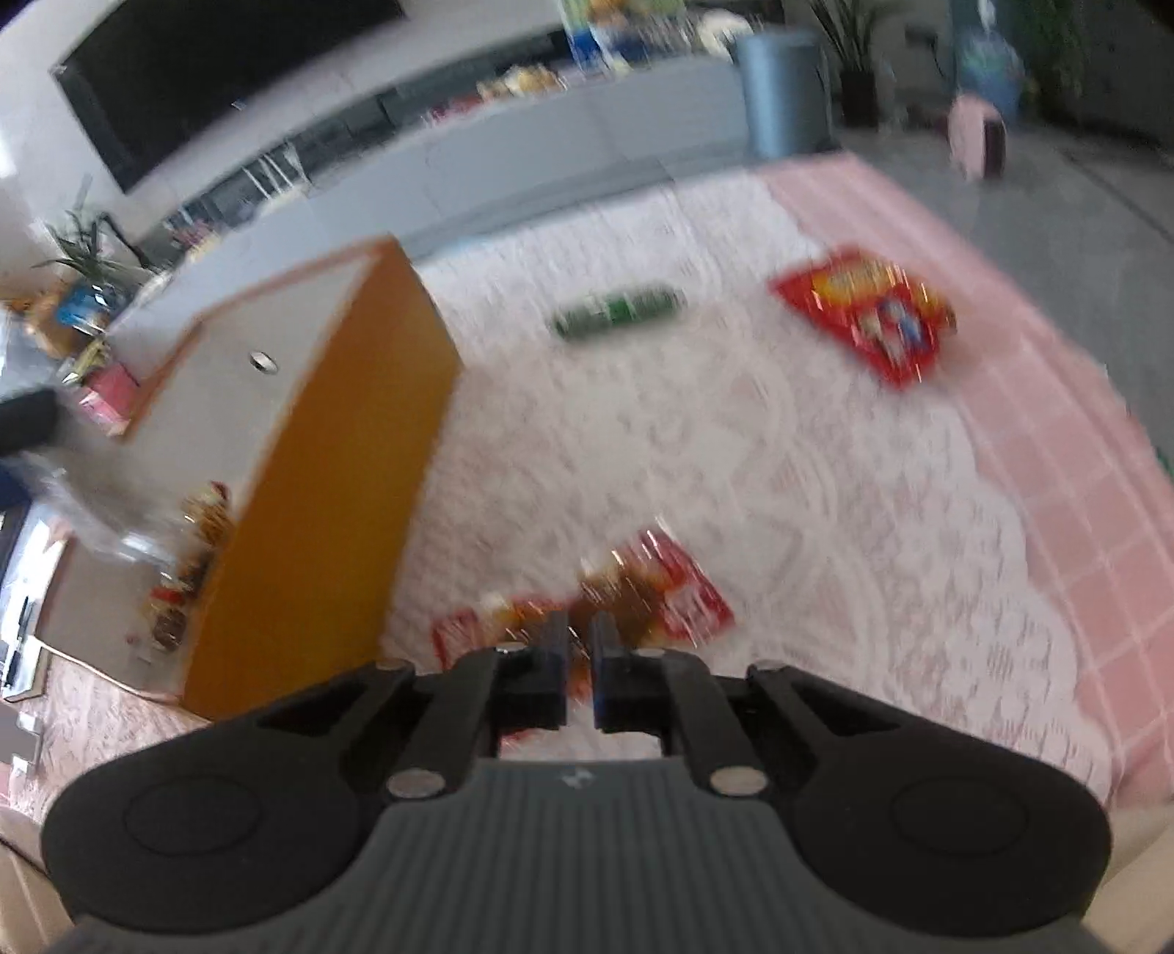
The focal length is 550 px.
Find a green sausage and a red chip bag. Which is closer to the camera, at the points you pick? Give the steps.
Green sausage: at (615, 311), depth ≈ 35.4 cm
Red chip bag: at (873, 315), depth ≈ 28.2 cm
Compare the depths: 28.2 < 35.4
Closer: red chip bag
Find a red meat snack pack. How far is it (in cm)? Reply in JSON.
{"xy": [660, 594], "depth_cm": 25.0}
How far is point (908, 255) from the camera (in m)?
0.347
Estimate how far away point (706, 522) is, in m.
0.268
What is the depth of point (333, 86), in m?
1.286
